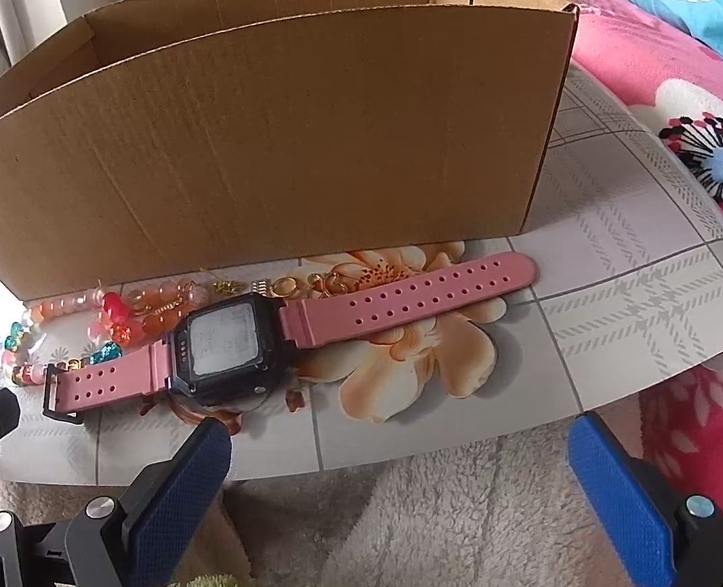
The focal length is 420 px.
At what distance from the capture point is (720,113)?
0.196 metres

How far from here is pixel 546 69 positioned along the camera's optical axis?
0.108 metres

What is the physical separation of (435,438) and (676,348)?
100 millimetres

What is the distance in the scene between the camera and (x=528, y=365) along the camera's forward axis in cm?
13.2

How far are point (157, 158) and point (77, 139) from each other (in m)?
0.033

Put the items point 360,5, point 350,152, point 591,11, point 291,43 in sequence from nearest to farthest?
point 291,43
point 350,152
point 360,5
point 591,11

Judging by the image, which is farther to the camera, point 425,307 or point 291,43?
point 425,307

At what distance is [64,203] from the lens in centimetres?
13.5

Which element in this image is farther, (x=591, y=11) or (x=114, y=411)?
(x=591, y=11)

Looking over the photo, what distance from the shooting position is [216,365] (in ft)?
0.435

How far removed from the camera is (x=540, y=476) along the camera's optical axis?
11.4 centimetres

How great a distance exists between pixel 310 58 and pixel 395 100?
0.098ft

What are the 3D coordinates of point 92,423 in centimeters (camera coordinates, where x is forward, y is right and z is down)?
(13.2, -10.6, 4.9)

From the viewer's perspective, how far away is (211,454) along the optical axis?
0.095 meters

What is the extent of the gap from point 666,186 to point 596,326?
0.326 ft

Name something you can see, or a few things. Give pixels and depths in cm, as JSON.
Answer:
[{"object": "pink-strapped watch", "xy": [291, 331], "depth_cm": 14.4}, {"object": "flowered mat", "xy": [616, 263], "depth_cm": 15.1}, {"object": "open cardboard box", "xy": [264, 155], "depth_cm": 13.2}]

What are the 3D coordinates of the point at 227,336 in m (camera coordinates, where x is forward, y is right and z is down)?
(0.138, -0.046, 0.015)

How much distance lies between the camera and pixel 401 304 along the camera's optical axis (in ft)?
0.489
